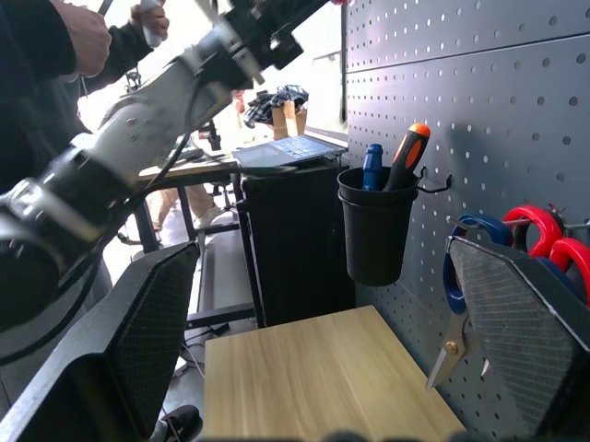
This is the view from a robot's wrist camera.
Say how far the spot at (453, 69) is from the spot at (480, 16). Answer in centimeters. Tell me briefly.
The distance of the spot at (453, 69) from the spot at (480, 16) is about 5.0 centimeters.
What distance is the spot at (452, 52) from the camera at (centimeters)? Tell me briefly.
Along the camera's viewing axis, the spot at (452, 52) is 33.0 centimeters out.
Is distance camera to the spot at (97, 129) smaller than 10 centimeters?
nope
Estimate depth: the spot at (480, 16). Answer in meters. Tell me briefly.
The spot at (480, 16) appears at a camera distance of 0.288 meters.
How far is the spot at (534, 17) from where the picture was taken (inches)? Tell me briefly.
Measured from the camera, the spot at (534, 17) is 9.5 inches away.
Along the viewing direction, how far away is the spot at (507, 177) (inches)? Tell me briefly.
The distance between the lens and the spot at (507, 177) is 11.1 inches.
